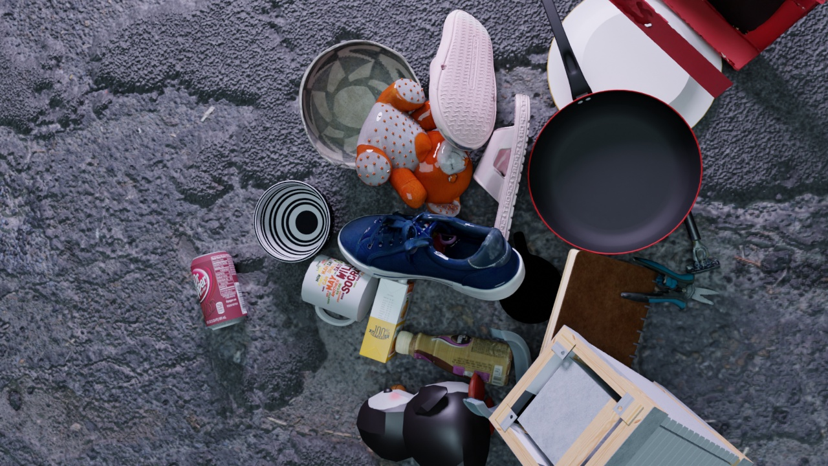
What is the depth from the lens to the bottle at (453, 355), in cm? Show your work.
Opposite edges: (395, 341), (510, 367)
Physical size across the view ≈ 16.9 cm
Size in pixels = √((510 − 395)² + (367 − 341)²) = 118 px
Focal length ≈ 590 px
Distance from the camera = focal length × physical size / size in pixels = 590 × 16.9 / 118 = 84.5 cm
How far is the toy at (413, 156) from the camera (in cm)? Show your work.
Opposite edges: (365, 119), (472, 174)
Physical size across the view ≈ 16.3 cm
Size in pixels = √((472 − 365)² + (174 − 119)²) = 120 px
Distance from the camera = focal length × physical size / size in pixels = 590 × 16.3 / 120 = 80.1 cm
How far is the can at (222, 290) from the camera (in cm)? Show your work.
Opposite edges: (209, 253), (229, 326)
Physical size across the view ≈ 11.7 cm
Size in pixels = √((229 − 209)² + (326 − 253)²) = 76 px
Distance from the camera = focal length × physical size / size in pixels = 590 × 11.7 / 76 = 90.8 cm
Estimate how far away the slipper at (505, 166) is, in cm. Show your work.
Opposite edges: (521, 93), (494, 227)
Physical size across the view ≈ 18.8 cm
Size in pixels = √((521 − 494)² + (227 − 93)²) = 137 px
Distance from the camera = focal length × physical size / size in pixels = 590 × 18.8 / 137 = 81.0 cm
